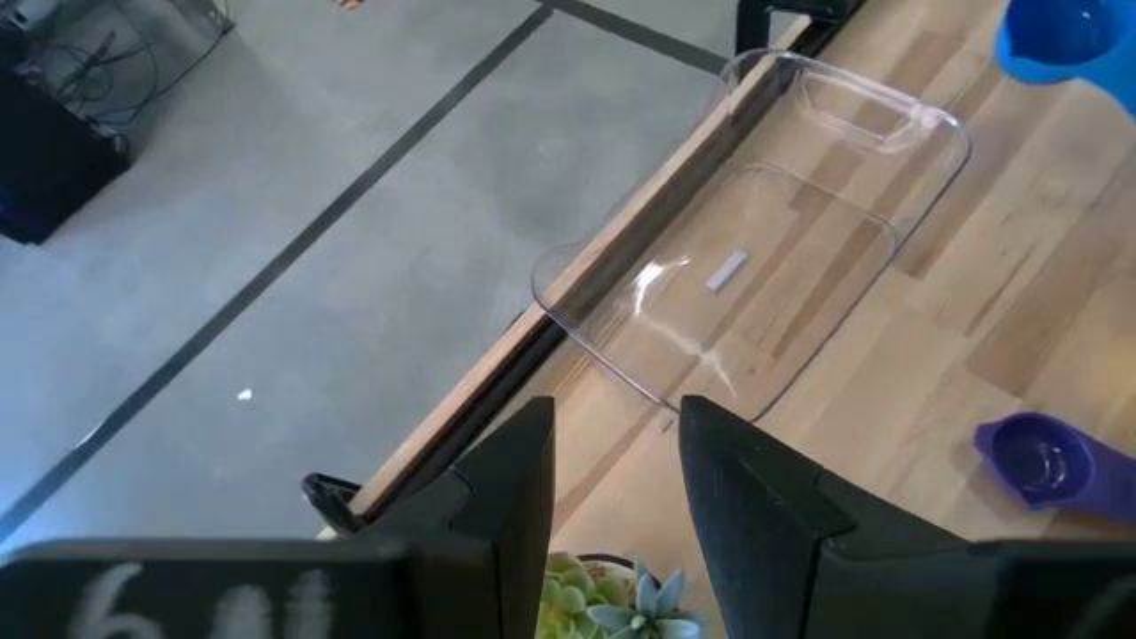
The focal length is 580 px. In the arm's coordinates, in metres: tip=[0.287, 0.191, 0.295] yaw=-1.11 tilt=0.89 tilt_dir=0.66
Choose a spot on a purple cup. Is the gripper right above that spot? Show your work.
Purple cup: pixel (1058, 469)
Spot straight below the gripper: (705, 582)
Offset right in the image ≈ 0.215 m
Offset up in the image ≈ 0.054 m
Image right, in the arm's axes = (cos(yaw), sin(yaw)) = (cos(-1.11), sin(-1.11)) = (0.445, -0.896)
Image up, in the arm's axes = (-sin(yaw), cos(yaw)) = (0.896, 0.445)
Move = offset right × image right + offset up × image up = 0.215 × (0.445, -0.896) + 0.054 × (0.896, 0.445) = (0.144, -0.169) m
Target = tip + move = (0.287, 0.191) + (0.144, -0.169) = (0.431, 0.022) m
Distance to move = √(0.144² + (-0.169)²) = 0.222 m
Lined up (within 0.02 m)? 0.222 ≥ 0.02, so no
